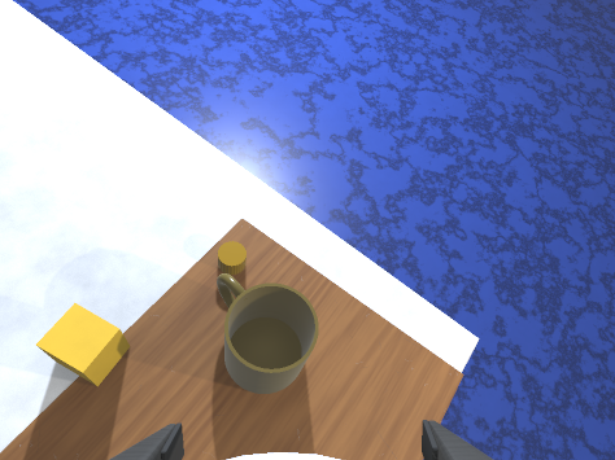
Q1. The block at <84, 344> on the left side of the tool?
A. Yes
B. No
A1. A.

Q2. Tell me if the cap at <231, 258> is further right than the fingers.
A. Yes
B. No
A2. B.

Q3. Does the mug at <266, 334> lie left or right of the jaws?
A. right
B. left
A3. B.

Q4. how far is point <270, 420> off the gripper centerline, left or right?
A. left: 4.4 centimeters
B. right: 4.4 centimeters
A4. A.

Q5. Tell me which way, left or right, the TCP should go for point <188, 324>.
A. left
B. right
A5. A.

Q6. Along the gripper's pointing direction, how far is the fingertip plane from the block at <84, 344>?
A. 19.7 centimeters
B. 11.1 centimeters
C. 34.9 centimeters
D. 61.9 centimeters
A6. A.

